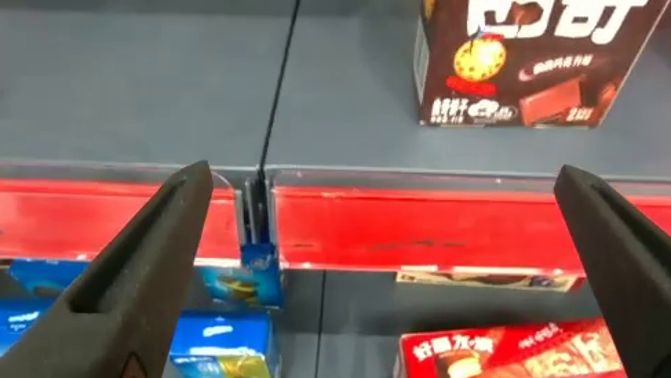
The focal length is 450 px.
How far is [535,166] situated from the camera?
7.91 inches

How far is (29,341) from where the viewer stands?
0.229 feet

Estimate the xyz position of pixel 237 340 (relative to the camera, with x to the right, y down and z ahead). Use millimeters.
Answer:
(-93, 144, 431)

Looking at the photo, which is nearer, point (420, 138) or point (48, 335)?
point (48, 335)

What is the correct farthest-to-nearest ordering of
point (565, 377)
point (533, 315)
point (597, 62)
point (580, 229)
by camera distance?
1. point (533, 315)
2. point (565, 377)
3. point (597, 62)
4. point (580, 229)

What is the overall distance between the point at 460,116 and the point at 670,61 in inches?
5.56

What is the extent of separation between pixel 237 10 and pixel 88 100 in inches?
4.35

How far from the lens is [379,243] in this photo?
7.97 inches

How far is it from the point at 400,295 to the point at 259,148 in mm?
412

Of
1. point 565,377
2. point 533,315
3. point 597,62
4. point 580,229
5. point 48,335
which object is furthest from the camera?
point 533,315

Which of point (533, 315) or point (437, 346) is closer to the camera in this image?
point (437, 346)

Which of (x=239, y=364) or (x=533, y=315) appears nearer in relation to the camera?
(x=239, y=364)

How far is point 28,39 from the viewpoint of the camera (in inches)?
10.96

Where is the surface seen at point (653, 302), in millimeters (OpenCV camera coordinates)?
(59, 21, 80)

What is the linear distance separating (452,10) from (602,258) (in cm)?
11.7

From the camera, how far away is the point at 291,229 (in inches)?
7.99

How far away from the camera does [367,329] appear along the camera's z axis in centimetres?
55.2

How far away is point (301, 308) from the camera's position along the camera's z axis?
1.878ft

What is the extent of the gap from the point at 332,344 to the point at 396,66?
1.279 feet

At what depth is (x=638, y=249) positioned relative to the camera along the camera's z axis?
87 mm

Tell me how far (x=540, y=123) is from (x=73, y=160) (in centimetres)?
22.3

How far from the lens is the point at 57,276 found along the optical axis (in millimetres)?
484

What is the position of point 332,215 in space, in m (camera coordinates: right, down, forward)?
(-0.001, 0.012, 0.199)
